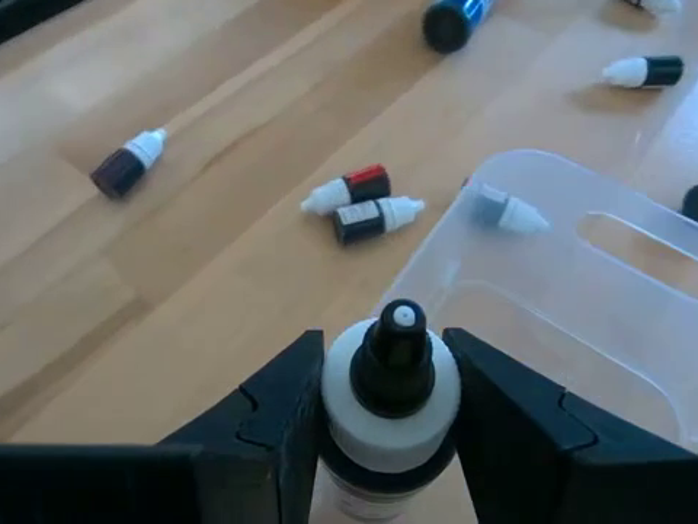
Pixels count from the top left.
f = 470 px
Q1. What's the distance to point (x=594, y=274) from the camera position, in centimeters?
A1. 25.1 centimeters.

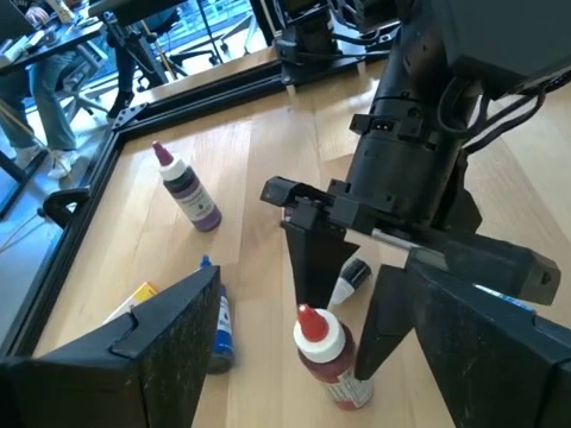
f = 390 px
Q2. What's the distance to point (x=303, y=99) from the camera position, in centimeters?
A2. 57.8 centimeters.

